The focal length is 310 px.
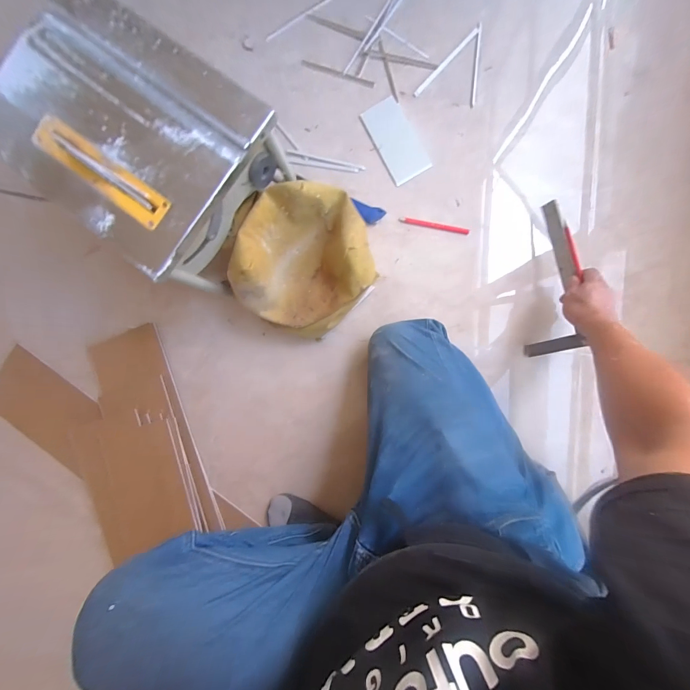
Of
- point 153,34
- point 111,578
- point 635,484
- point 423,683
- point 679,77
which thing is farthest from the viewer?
point 679,77

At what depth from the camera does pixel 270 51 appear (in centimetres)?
74.8

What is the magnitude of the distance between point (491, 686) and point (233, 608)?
28.6cm

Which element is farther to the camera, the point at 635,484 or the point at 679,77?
the point at 679,77

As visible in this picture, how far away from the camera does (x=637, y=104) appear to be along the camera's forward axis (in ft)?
2.20

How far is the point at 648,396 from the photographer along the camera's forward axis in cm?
34.1

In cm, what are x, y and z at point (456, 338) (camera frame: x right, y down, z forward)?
(25.0, -1.6, 70.2)

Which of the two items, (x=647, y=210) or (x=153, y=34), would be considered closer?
(x=153, y=34)

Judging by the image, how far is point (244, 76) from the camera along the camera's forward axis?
723 millimetres

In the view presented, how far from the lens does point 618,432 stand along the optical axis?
1.196ft

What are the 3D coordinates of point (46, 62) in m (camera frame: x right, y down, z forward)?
(-0.456, -0.432, 0.479)

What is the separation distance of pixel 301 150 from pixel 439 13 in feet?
1.50

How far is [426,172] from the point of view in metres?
0.70

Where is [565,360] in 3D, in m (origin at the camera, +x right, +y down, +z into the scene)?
(0.449, 0.031, 0.638)

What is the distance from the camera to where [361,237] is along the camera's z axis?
563 mm

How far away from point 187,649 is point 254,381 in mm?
481

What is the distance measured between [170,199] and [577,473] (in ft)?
2.89

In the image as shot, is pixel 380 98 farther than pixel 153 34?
Yes

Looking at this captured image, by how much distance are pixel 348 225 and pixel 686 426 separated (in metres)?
0.50

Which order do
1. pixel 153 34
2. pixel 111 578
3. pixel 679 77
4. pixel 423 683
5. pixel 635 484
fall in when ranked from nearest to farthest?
pixel 423 683 < pixel 635 484 < pixel 111 578 < pixel 153 34 < pixel 679 77

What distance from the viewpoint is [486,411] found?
521 millimetres

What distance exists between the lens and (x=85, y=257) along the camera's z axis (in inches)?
33.85

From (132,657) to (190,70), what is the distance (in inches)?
28.22
